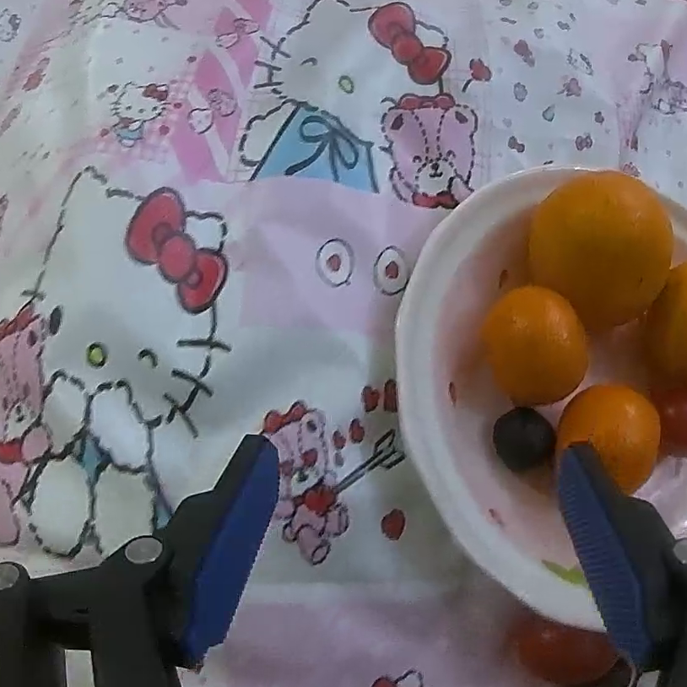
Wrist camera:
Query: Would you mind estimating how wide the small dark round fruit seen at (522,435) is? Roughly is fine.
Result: 2 centimetres
